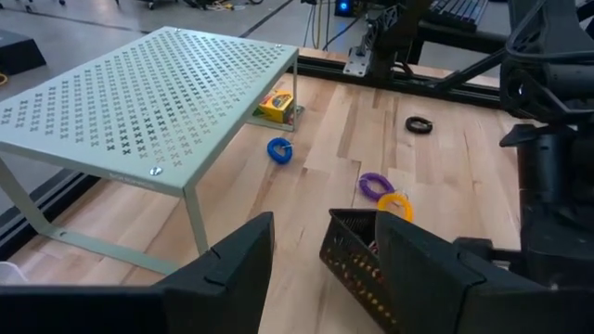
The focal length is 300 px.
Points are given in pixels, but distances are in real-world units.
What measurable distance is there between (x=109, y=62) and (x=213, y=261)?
0.414 m

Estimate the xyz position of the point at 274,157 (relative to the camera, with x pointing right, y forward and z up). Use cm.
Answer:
(-4.1, 48.9, 2.0)

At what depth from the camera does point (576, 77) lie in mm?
261

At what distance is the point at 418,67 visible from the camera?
0.778 metres

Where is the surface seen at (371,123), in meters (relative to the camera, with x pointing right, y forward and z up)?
(0.141, 0.589, 0.090)

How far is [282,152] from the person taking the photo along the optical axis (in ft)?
1.658

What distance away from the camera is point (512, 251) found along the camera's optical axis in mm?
303

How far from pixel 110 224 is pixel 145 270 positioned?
9.2 cm

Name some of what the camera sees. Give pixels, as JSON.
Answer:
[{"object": "black ring", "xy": [419, 124]}, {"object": "blue ring", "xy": [278, 148]}]

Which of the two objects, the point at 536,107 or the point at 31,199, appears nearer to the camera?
the point at 536,107

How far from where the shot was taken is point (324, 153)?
0.514m

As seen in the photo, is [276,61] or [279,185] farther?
[279,185]

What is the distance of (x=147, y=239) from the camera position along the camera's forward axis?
14.38 inches

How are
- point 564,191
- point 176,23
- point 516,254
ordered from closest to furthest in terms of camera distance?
point 564,191 < point 516,254 < point 176,23

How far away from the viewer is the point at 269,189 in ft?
1.452

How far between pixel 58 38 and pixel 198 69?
379.2 centimetres

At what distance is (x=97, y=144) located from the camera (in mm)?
256

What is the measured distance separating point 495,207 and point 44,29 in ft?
14.517
